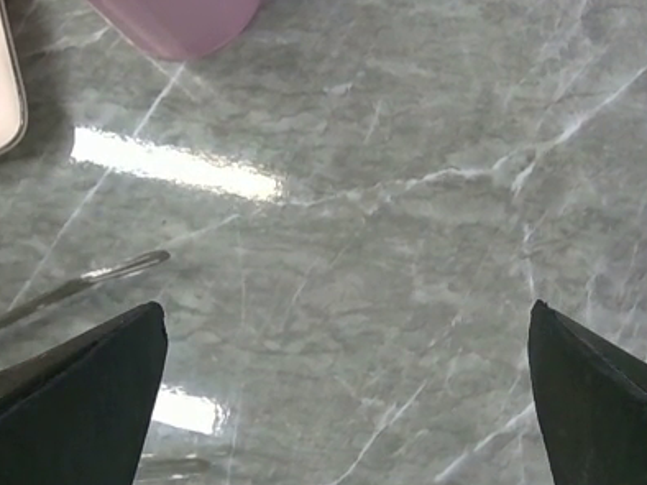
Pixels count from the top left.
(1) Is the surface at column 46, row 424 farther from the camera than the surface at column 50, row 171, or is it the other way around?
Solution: the surface at column 50, row 171
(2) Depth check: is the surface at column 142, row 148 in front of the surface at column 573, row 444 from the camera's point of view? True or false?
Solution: false
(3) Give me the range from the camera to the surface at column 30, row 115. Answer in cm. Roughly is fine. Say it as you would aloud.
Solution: forty-two centimetres
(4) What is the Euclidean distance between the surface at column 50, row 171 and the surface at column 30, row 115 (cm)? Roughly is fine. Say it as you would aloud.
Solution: four centimetres
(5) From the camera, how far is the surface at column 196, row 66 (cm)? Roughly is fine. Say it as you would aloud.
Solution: forty-one centimetres
